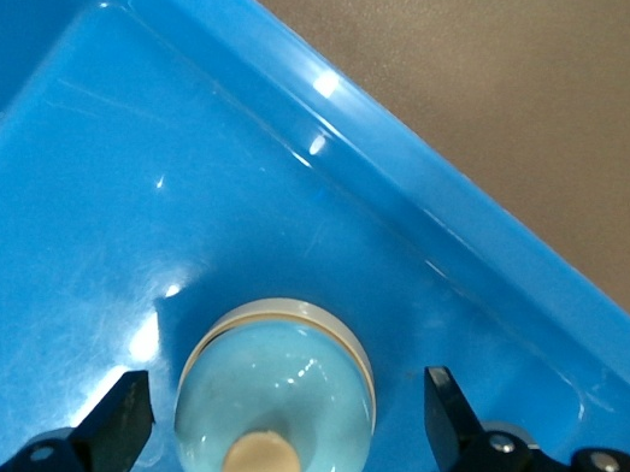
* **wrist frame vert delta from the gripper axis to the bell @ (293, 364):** 1.9 centimeters up
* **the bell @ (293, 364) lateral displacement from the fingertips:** 0.4 centimeters to the right
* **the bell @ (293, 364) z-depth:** 13.1 centimeters
